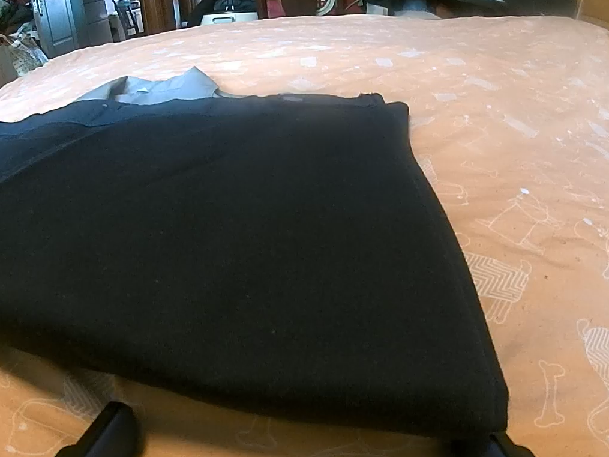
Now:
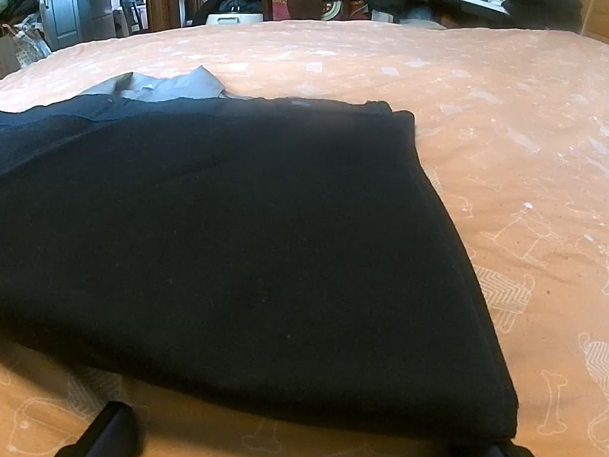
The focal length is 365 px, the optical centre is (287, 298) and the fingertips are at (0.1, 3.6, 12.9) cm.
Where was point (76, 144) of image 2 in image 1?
[70, 150]
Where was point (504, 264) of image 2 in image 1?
[500, 250]
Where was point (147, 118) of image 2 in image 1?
[140, 121]
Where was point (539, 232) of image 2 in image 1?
[536, 217]
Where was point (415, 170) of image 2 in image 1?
[408, 159]
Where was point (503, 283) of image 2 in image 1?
[499, 269]
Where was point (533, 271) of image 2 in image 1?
[530, 257]
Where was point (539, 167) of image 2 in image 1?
[536, 152]
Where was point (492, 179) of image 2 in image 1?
[488, 165]
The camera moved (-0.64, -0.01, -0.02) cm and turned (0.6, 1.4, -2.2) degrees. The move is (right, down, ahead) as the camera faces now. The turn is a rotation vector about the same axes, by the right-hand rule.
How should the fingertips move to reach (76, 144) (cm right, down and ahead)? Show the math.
In image 1: (70, 150)
Lens distortion: too large to triangulate
Depth ~ 17.7 cm
Right of the camera ~ -12.6 cm
Down from the camera ~ -9.2 cm
Offset = (right, down, depth) - fingertips = (-12.6, -9.2, 17.7) - (0.1, 3.6, 12.9) = (-12.7, -12.8, 4.8) cm
Between the fingers? no
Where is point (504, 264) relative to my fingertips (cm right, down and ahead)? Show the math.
In image 1: (500, 250)
Lens distortion: too large to triangulate
Depth ~ 14.9 cm
Right of the camera ~ 10.2 cm
Down from the camera ~ -1.6 cm
Offset = (right, down, depth) - fingertips = (10.2, -1.6, 14.9) - (0.1, 3.6, 12.9) = (10.1, -5.2, 2.0) cm
Between the fingers? no
